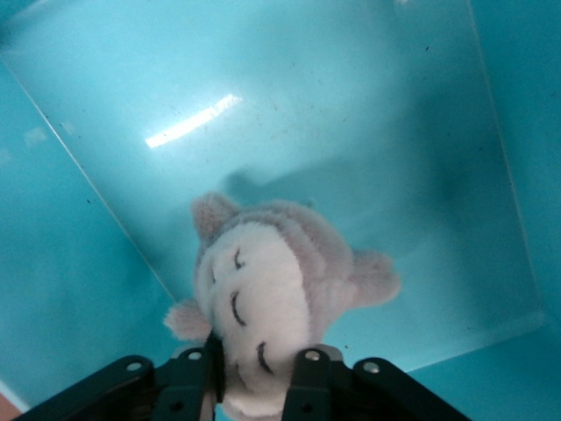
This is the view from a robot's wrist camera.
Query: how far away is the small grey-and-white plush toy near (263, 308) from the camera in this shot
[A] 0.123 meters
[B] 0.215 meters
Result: [A] 0.123 meters
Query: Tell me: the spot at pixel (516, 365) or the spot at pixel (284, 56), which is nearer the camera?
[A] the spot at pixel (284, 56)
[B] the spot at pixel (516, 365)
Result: [A] the spot at pixel (284, 56)
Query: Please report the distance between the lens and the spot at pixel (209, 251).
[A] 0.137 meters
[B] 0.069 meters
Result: [A] 0.137 meters
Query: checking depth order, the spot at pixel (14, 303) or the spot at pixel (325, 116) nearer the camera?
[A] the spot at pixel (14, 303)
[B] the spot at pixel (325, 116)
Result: [A] the spot at pixel (14, 303)
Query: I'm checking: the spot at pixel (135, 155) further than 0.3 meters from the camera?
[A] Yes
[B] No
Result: [B] No
